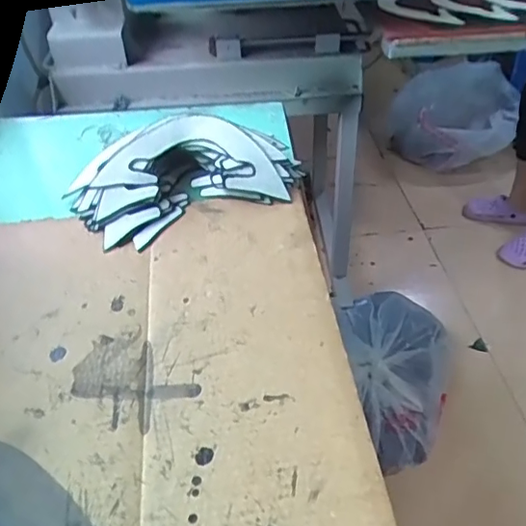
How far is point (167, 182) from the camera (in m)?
0.70
